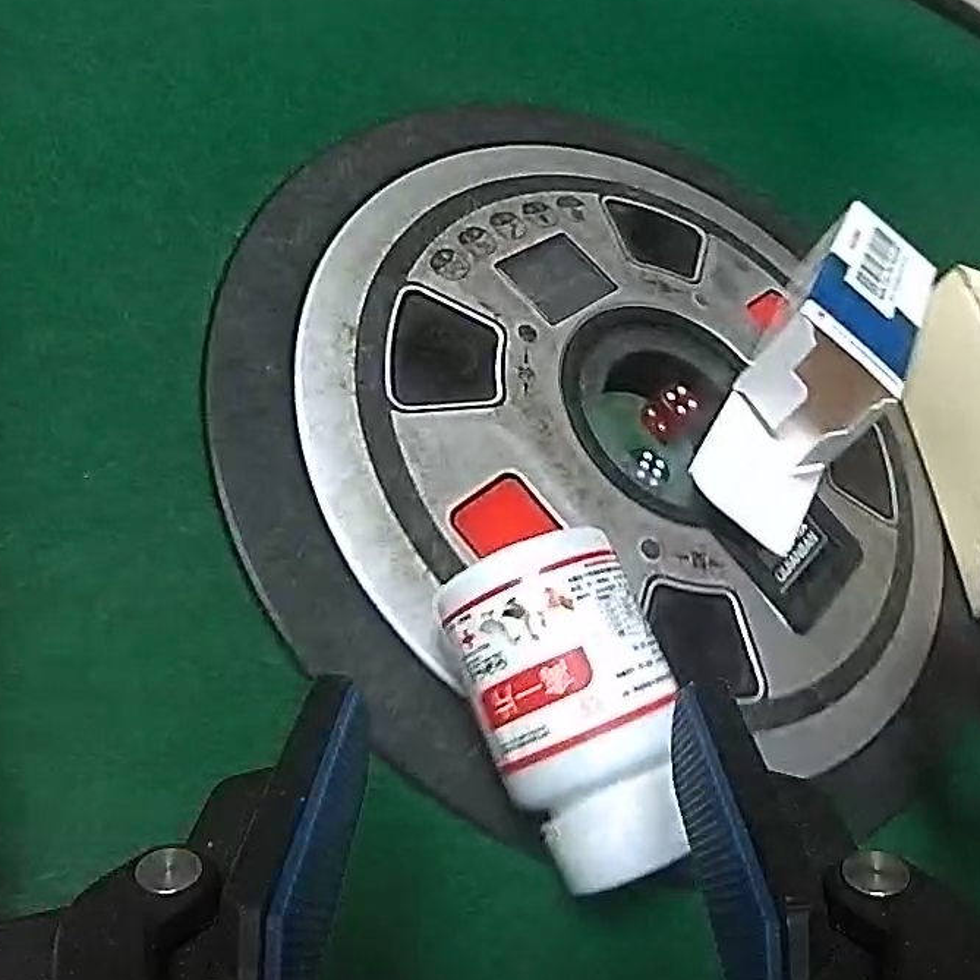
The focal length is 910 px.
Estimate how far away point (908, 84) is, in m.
0.426
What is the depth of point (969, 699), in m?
0.230
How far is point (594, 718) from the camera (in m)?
0.147
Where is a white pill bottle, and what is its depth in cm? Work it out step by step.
Pixel: (557, 659)
Endpoints: (506, 546), (651, 872)
Size in the image = sqrt((651 - 506)**2 + (872 - 546)**2) = 357 px
Real size ~ 6.3 cm
Distance from the camera = focal length * real size / size in the image = 910 * 6.3 / 357 = 16.1 cm
